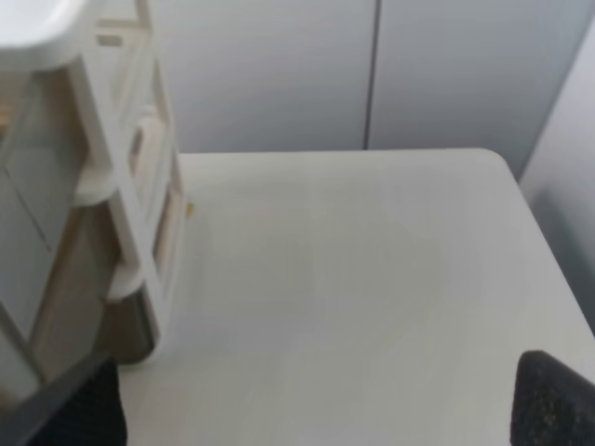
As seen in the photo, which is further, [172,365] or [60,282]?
[172,365]

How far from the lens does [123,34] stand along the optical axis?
45.1cm

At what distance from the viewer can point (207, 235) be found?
57.1 centimetres

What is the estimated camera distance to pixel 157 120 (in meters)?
0.526

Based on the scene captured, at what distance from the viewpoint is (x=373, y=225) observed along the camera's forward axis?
0.590 metres

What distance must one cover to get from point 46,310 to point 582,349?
431mm

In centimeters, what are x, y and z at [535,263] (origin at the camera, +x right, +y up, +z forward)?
(23.3, -3.9, 56.4)

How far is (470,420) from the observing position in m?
0.449

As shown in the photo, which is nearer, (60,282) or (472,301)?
(60,282)

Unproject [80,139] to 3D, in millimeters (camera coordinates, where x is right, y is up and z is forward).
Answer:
(-131, 50, 342)

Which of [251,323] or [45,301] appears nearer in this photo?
[45,301]

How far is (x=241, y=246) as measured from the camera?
563 millimetres

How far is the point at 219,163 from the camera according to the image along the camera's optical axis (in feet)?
2.143

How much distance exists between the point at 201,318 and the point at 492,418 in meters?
0.254

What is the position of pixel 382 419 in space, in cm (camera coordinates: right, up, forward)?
(6.5, -15.3, 44.6)

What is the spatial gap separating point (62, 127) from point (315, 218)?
12.52 inches

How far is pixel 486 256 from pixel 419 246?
0.216 ft

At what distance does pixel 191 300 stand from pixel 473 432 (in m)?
0.260

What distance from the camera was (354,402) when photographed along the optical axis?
45.4cm

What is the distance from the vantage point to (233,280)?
1.749 feet

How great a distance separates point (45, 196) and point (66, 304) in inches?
2.90
